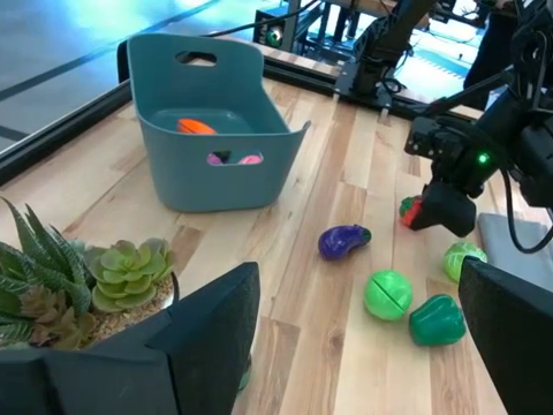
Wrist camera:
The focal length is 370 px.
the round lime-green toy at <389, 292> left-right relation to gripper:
right
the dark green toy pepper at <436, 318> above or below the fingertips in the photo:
below
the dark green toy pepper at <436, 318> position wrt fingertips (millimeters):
right: 101, then down: 169, then forward: 213
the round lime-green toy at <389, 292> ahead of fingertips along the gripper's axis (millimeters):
225
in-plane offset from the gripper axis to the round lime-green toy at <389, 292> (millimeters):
right: 56, then down: 146
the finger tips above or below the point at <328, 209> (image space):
below
